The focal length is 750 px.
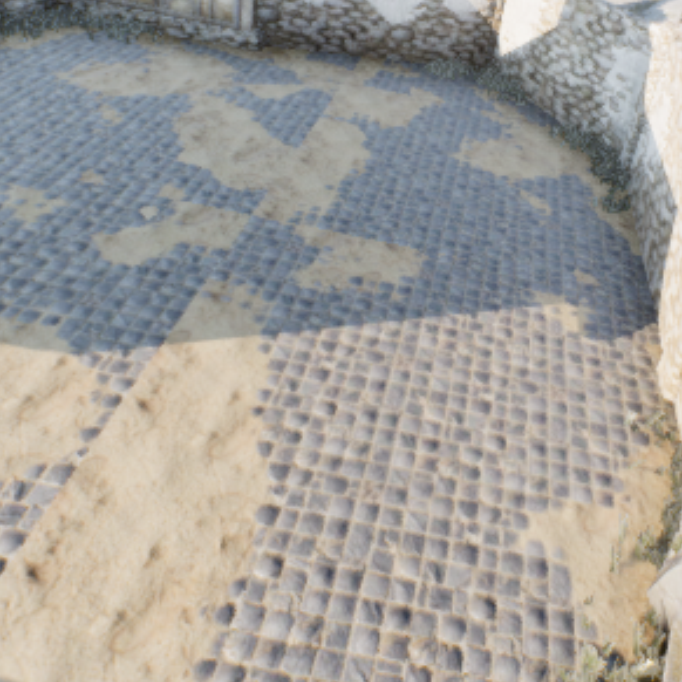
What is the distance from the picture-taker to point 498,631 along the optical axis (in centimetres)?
729

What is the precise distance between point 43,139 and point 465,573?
1007 cm

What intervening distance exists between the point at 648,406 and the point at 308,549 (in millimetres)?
4648

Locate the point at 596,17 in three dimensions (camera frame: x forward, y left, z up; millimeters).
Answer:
(14418, -5399, 6840)

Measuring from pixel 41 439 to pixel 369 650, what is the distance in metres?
3.95

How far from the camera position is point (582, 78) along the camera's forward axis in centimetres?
1528

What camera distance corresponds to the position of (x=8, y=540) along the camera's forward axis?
7.79 metres

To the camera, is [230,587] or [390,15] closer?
[230,587]

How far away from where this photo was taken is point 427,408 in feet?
30.4

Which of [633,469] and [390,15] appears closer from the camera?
[633,469]

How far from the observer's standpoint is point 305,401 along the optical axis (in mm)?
9224

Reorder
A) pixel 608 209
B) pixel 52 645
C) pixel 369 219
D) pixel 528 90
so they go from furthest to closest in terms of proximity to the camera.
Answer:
pixel 528 90
pixel 608 209
pixel 369 219
pixel 52 645

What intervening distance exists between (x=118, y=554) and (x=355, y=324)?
155 inches

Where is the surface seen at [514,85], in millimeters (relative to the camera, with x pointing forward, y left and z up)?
(17328, -4238, 6259)

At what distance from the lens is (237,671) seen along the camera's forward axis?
699 cm

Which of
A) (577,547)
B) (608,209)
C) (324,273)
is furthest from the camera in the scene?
(608,209)

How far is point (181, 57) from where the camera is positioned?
1672cm

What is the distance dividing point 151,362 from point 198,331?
71 cm

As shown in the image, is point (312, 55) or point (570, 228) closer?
point (570, 228)

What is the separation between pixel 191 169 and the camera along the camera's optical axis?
1301cm

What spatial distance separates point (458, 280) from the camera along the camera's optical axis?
444 inches

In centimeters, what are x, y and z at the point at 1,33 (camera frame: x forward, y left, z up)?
(1649, 713, 660)

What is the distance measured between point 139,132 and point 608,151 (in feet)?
30.4
